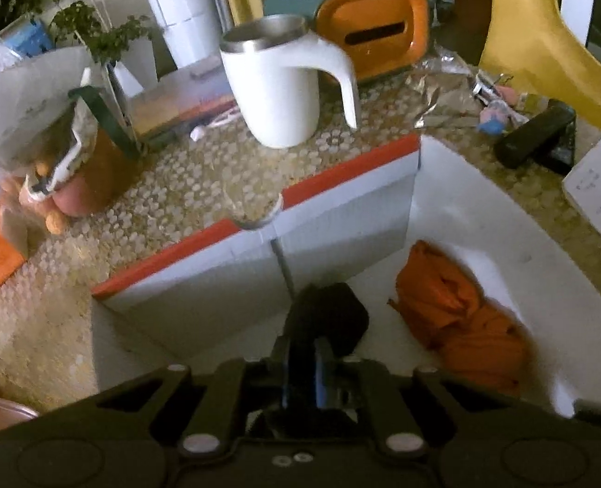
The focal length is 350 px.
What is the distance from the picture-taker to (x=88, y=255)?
0.329 metres

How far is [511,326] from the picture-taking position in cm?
16.2

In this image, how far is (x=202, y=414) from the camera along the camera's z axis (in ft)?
0.219

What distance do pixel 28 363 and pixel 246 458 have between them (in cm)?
34.8

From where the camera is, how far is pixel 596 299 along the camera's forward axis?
0.106 m

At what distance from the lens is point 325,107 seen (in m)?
0.405

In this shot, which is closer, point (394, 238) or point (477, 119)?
point (394, 238)

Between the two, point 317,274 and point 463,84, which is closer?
point 317,274

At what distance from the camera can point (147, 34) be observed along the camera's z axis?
1.235 metres

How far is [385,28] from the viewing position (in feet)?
1.216

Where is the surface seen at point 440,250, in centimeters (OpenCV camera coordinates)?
(9.2, 0.3, 21.5)

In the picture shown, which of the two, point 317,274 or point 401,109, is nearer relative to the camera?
point 317,274

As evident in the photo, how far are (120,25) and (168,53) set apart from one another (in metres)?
0.302

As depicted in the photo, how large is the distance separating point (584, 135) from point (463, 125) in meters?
0.188

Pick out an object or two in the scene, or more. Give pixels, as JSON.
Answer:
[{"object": "dark black cloth", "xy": [328, 314]}]

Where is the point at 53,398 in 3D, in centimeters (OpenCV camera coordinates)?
(-22.7, 13.8, 23.2)

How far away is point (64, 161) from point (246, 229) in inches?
11.02

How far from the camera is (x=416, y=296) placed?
0.201 metres
